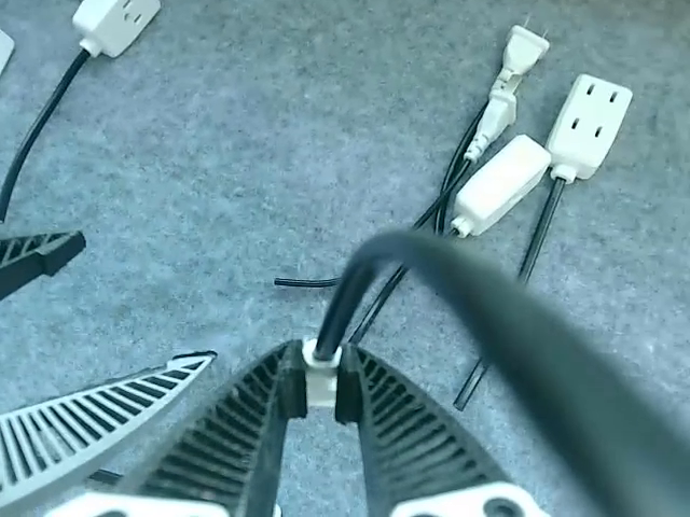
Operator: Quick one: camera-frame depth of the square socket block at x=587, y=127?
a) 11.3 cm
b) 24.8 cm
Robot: b
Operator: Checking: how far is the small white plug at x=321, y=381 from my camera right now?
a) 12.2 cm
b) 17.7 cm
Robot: a
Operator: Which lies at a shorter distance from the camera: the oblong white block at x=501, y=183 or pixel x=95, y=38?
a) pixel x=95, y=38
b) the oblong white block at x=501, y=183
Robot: b
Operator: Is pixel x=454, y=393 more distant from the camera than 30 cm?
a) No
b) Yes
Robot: a
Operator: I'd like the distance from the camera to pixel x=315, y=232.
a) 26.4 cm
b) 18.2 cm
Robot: a
